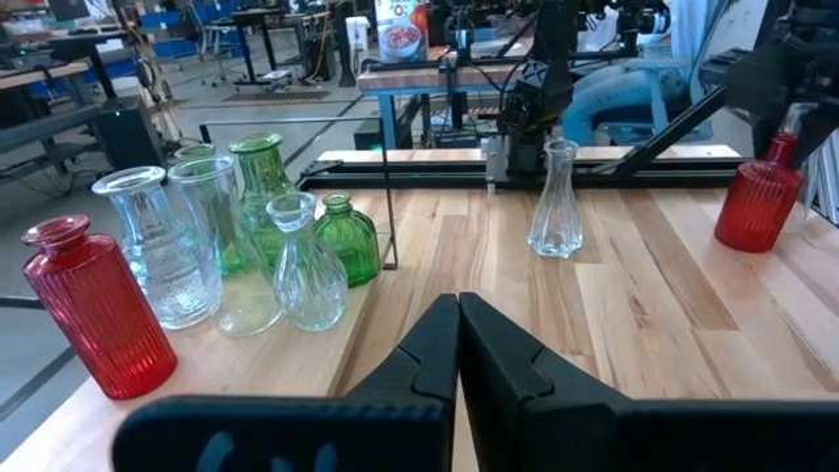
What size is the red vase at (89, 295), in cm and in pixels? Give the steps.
Actual size ≈ 13.5 cm
Edge pixels: (50, 221), (141, 394)
Apparent size = sqrt((141 - 50)^2 + (394 - 221)^2) = 195 px
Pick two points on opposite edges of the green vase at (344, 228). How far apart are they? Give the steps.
Actual size ≈ 8.9 cm
Edge pixels: (325, 198), (374, 275)
Apparent size = sqrt((374 - 325)^2 + (275 - 198)^2) = 91 px
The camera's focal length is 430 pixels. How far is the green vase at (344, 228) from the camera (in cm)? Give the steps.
Depth = focal length * actual size / apparent size = 430 * 8.9 / 91 = 42.1 cm
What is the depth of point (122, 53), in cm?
418.2
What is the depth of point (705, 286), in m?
0.440
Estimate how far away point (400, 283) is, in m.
0.486
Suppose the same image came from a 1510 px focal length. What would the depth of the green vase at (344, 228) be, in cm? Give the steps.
Depth = focal length * actual size / apparent size = 1510 * 8.9 / 91 = 147.7 cm
